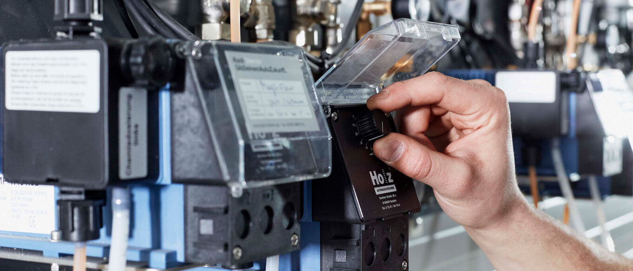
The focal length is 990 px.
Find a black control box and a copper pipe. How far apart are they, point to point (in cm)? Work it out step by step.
Black control box: at (241, 223), depth ≈ 74.5 cm
Copper pipe: at (534, 186), depth ≈ 137.5 cm
Offset in the image plane ≈ 36.0 cm
Depth offset = 137.5 − 74.5 = 63.0 cm
Straight-line distance = √(offset in the image plane² + depth offset²) = √(36.0² + 63.0²) = 72.6 cm
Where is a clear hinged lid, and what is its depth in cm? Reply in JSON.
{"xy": [260, 112], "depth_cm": 73.2}
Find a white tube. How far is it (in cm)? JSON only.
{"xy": [566, 186], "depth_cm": 136.1}
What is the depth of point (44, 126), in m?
0.748
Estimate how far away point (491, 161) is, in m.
0.961
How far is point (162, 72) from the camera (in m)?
0.728
